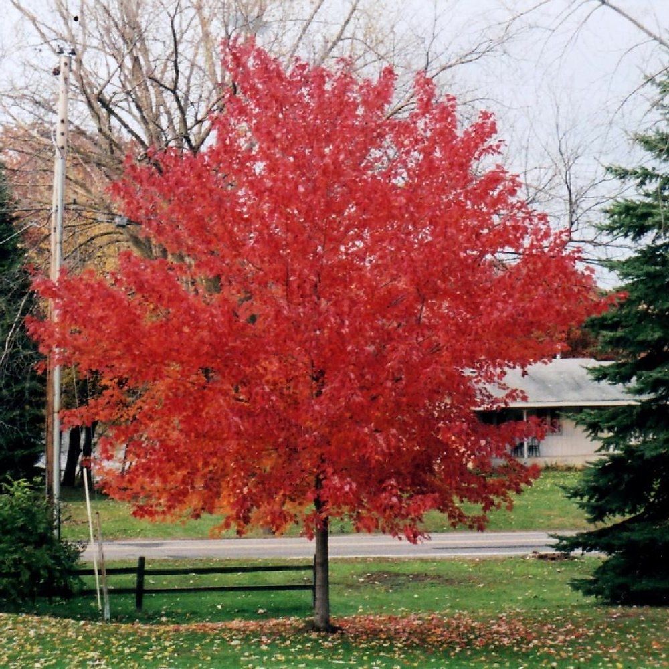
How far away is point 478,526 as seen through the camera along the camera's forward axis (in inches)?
504

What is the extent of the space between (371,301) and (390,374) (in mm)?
1069

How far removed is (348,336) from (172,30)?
1576 centimetres

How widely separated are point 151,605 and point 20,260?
1361 centimetres

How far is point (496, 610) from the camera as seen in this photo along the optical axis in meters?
17.4

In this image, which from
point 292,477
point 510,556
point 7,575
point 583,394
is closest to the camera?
point 292,477

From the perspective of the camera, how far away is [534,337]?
12.4 metres

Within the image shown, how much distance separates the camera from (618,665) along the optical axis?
1092 cm

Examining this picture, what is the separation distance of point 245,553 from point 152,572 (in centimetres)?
721

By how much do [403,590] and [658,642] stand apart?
7.99m

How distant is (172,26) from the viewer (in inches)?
939

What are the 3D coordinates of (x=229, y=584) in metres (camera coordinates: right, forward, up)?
(-2.32, 20.25, -5.51)

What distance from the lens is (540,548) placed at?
25.0 meters

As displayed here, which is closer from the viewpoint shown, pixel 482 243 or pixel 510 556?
pixel 482 243

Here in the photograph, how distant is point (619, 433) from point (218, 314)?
8.95 metres

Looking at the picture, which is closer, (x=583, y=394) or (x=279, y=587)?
(x=279, y=587)

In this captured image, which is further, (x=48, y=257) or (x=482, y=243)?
(x=48, y=257)

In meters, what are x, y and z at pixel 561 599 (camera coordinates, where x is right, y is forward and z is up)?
(4.61, 18.64, -5.38)

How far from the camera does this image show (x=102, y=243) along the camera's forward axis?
1097 inches

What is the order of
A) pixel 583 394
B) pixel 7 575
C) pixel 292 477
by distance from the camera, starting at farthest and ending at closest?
pixel 583 394 > pixel 7 575 > pixel 292 477

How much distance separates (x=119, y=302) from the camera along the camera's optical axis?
1155cm

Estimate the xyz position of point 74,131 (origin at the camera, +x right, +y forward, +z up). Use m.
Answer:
(-7.21, 25.48, 5.63)

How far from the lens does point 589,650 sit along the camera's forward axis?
12055mm
